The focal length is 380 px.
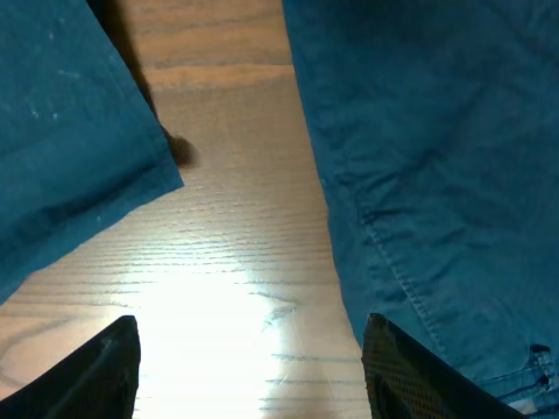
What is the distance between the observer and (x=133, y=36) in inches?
10.99

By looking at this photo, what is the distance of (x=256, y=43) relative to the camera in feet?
0.930

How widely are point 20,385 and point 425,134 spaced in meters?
0.405

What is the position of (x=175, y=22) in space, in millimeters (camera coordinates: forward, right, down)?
(279, -79, -142)

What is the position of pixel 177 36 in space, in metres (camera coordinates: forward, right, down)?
(0.280, -0.078, -0.132)

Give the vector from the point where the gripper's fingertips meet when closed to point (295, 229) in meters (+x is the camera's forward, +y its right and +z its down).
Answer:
(0.213, 0.020, -0.018)

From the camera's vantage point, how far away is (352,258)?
0.981 feet

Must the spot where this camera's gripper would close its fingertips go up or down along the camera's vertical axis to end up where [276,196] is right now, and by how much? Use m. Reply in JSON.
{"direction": "up", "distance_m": 0.045}

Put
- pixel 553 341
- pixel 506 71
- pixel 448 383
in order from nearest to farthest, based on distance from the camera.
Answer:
pixel 448 383 < pixel 506 71 < pixel 553 341

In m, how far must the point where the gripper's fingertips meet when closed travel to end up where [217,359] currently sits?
0.253

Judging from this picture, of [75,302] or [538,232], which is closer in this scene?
[538,232]

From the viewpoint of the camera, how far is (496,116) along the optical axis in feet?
0.907

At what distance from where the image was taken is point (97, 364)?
0.218ft

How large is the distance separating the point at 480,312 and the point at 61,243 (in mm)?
331

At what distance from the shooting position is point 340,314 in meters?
0.320

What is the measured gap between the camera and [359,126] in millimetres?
288

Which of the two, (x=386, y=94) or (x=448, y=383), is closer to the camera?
(x=448, y=383)

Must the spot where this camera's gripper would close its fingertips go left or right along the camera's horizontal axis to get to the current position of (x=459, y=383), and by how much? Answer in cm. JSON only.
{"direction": "right", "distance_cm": 3.9}

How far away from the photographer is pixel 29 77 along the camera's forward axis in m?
0.278

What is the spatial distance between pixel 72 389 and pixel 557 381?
36.5cm

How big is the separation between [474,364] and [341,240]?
13.8 centimetres

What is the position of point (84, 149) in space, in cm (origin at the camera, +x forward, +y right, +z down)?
(28.9, -15.6, -4.8)

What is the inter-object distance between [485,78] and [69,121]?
31.1 centimetres

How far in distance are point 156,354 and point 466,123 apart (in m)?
0.308

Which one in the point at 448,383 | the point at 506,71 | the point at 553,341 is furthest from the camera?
the point at 553,341

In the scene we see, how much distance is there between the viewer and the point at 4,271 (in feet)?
0.970
